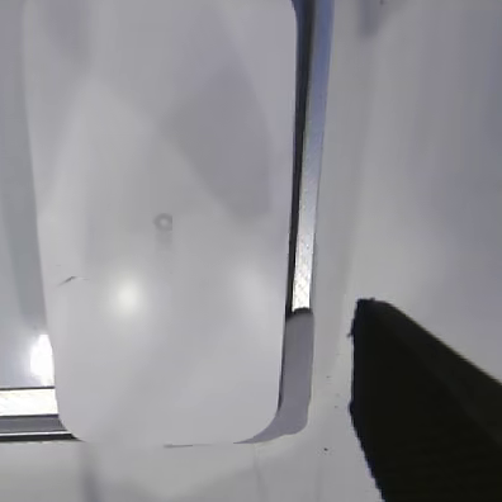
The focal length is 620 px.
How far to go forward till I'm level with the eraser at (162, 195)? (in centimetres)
about 4.0 cm

